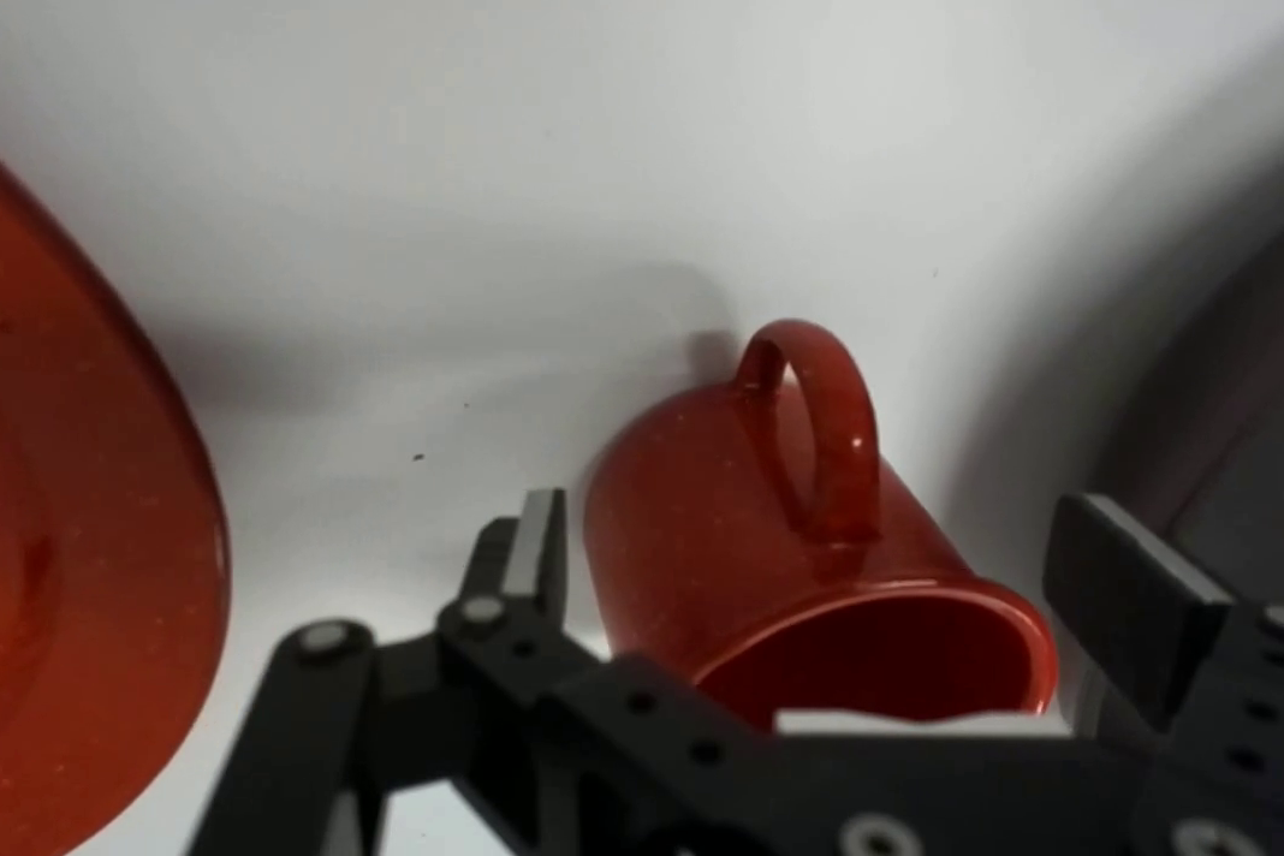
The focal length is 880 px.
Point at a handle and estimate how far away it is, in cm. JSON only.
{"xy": [789, 343], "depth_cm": 17.0}
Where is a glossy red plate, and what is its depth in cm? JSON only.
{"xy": [46, 529], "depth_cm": 18.1}
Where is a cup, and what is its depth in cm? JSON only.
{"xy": [784, 577], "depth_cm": 15.3}
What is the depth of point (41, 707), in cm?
20.0
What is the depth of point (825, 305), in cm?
21.2
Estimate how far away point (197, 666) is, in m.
0.20
